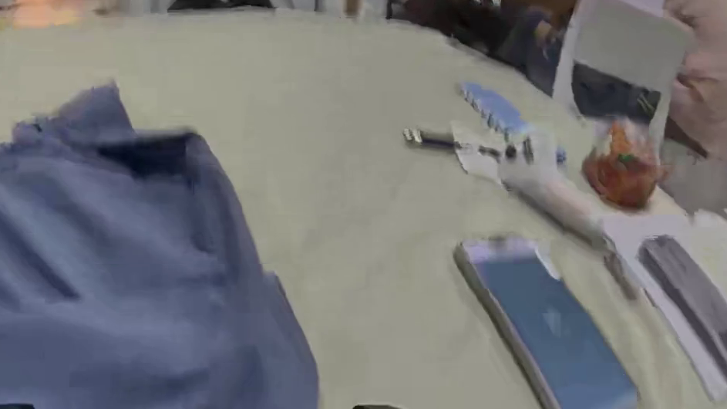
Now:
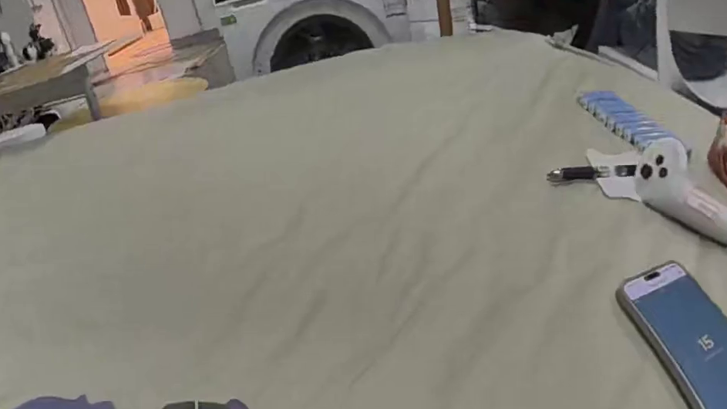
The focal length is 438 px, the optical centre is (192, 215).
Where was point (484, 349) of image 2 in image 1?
[298, 275]
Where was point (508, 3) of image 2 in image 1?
[424, 11]
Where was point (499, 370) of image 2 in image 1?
[311, 297]
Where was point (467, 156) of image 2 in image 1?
[328, 108]
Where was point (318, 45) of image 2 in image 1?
[223, 4]
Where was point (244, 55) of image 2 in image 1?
out of view
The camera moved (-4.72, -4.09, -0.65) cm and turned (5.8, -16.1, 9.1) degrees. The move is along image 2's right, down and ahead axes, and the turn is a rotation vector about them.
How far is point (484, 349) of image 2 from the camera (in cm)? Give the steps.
Same point in image 1: (298, 275)
Lens distortion: too large to triangulate
Depth ≈ 23.1 cm
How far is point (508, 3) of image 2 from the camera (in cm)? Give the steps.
Same point in image 1: (424, 11)
Lens distortion: too large to triangulate
Depth ≈ 147.0 cm
